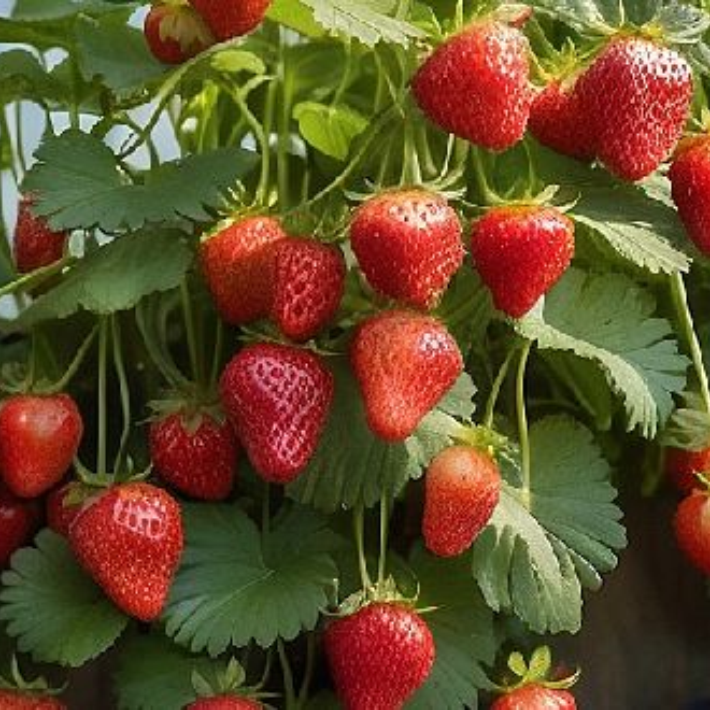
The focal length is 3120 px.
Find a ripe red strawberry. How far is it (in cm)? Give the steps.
Location: (633, 104)
Edges: (629, 181), (640, 37)
Apparent span = √((640 - 629)² + (181 - 37)²) = 144 px
Actual span ≈ 3.8 cm
Depth = focal length · actual span / apparent span = 3120 · 3.8 / 144 = 82.3 cm
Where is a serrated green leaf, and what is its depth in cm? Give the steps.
Location: (112, 192)
Edges: (22, 186), (254, 166)
Apparent span = √((254 - 22)² + (186 - 166)²) = 233 px
Actual span ≈ 6.2 cm
Depth = focal length · actual span / apparent span = 3120 · 6.2 / 233 = 83.0 cm
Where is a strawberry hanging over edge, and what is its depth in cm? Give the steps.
Location: (130, 545)
Edges: (119, 485), (145, 620)
Apparent span = √((145 - 119)² + (620 - 485)²) = 137 px
Actual span ≈ 3.6 cm
Depth = focal length · actual span / apparent span = 3120 · 3.6 / 137 = 82.0 cm
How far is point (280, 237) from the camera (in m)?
0.815
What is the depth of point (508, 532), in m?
0.845
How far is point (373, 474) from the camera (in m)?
0.824
